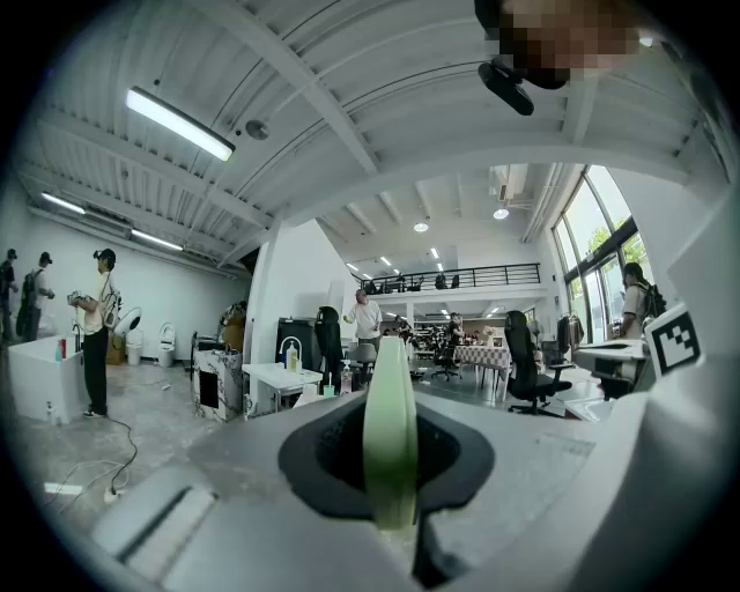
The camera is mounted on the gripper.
### Tell me the distance from the viewpoint to the spot at pixel [468, 228]. No need to be exact. Reply in plain English.
Measured from the camera, the spot at pixel [468, 228] is 6.4 meters away.

### Report the depth value at the spot at pixel [252, 398]. No need to be exact. Reply in plain English.
The spot at pixel [252, 398] sits 1.7 meters from the camera.

### please estimate depth for the spot at pixel [326, 211]
No need to be exact. Reply in plain English.
The spot at pixel [326, 211] sits 1.9 meters from the camera.

### When you look at this photo, can you tell me which of the two, the spot at pixel [414, 280] or the spot at pixel [237, 261], is positioned farther away from the camera that took it? Reply in plain English.
Measured from the camera, the farther of the spot at pixel [414, 280] and the spot at pixel [237, 261] is the spot at pixel [414, 280].

### Not the pixel distance, the real one: how far is the spot at pixel [237, 261] from the spot at pixel [463, 294]? No need to be exact. Reply in plain English.
Between the spot at pixel [237, 261] and the spot at pixel [463, 294], the distance is 7.2 meters.

